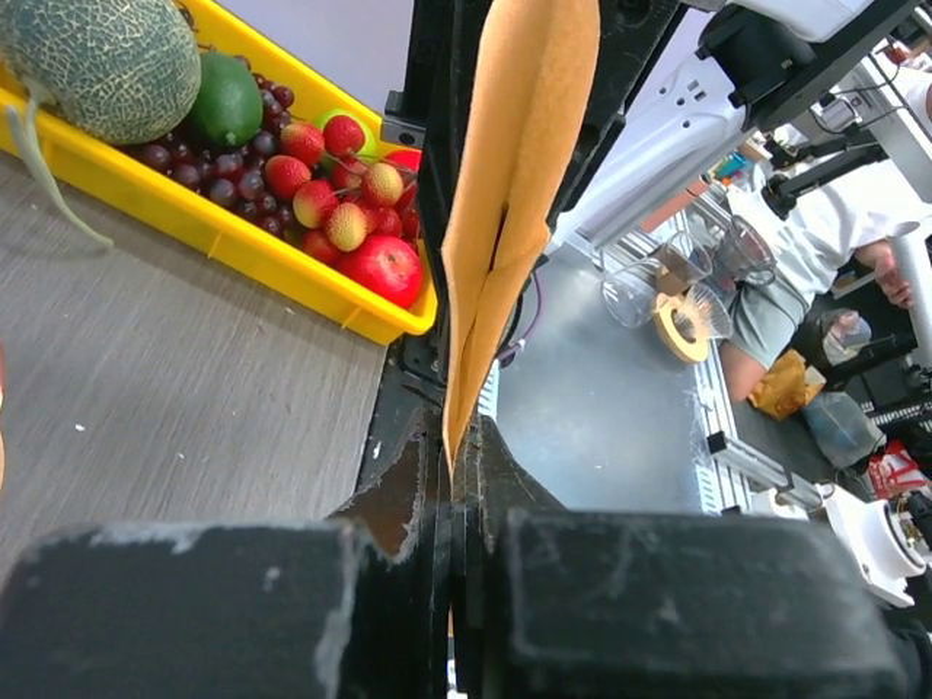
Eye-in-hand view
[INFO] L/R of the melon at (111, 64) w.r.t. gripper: Left
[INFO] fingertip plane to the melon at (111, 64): 28.4 cm
